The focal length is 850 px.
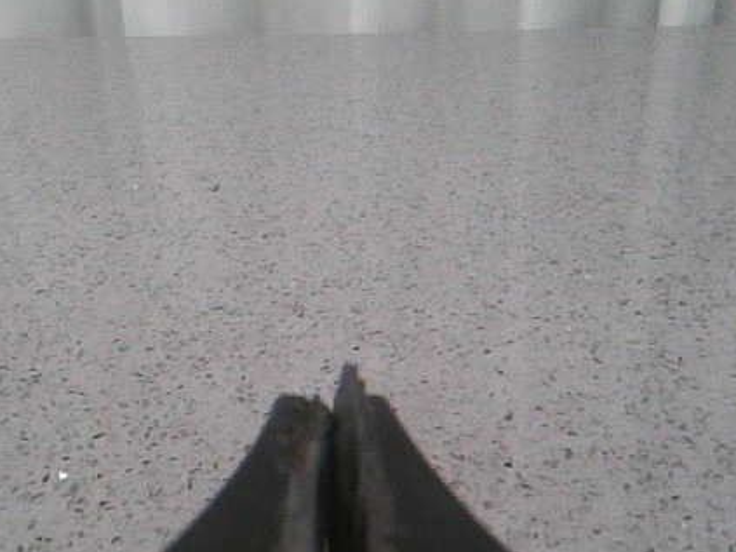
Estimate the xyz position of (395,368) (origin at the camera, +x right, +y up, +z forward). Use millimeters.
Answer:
(8, -28, 260)

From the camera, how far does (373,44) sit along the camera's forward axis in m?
0.65

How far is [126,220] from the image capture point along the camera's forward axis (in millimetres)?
360

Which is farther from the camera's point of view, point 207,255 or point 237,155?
point 237,155

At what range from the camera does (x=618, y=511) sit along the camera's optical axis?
0.21 metres

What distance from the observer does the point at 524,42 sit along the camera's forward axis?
0.65 meters

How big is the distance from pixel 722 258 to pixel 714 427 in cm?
10.7

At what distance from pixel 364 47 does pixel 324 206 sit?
0.30 meters

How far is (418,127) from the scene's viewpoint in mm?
468

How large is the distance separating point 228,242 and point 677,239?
17.6 centimetres

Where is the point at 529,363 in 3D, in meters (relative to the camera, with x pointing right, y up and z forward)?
(0.049, -0.026, 0.263)

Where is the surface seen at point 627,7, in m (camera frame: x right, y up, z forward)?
(0.206, 0.214, 0.689)

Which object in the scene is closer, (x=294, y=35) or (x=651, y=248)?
(x=651, y=248)

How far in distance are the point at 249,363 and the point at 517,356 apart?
0.08m

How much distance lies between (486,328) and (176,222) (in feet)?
0.49

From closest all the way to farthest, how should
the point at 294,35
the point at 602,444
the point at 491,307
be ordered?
1. the point at 602,444
2. the point at 491,307
3. the point at 294,35

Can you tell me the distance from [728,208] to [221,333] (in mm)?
220

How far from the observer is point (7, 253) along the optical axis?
13.10 inches

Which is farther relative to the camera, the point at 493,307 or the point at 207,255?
the point at 207,255

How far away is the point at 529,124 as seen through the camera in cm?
46.8

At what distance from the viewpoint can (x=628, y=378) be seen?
0.26m

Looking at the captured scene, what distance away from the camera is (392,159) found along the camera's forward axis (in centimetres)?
42.3

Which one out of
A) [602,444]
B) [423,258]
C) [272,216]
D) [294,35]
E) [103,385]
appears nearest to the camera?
[602,444]
